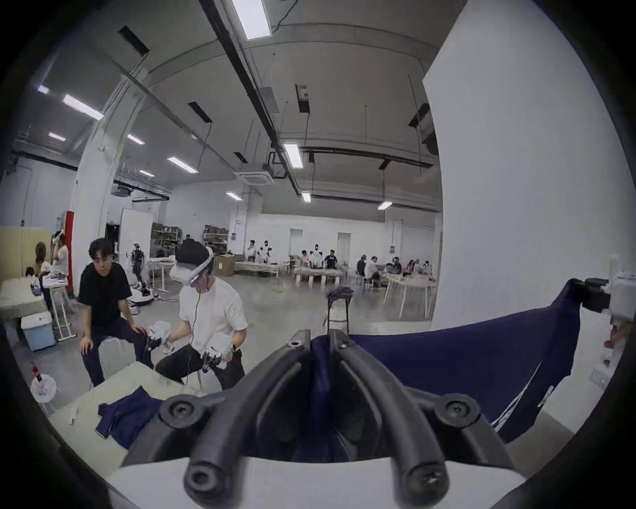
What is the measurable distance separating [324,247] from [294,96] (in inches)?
234.70

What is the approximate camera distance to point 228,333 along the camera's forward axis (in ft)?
3.272

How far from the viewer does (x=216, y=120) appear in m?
4.548

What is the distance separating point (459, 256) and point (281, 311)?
3488mm

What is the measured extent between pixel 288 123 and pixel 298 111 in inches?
25.77

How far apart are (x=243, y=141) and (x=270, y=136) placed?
3.637 metres

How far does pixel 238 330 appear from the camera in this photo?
1.011 meters

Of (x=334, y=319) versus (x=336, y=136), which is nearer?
(x=334, y=319)

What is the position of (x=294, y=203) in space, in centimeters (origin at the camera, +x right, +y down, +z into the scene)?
(-107.4, -236.7, 832.6)

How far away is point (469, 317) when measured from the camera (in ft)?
2.664

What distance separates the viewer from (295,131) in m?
5.389

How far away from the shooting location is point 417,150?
536.1 cm

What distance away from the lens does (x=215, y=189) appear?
859.8cm

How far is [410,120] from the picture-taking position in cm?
415.6

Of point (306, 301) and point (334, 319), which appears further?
point (306, 301)

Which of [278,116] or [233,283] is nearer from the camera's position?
[278,116]

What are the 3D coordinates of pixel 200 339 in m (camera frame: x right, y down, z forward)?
(-0.710, 0.509, 0.918)

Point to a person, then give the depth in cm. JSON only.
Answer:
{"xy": [210, 309], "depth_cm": 93.7}
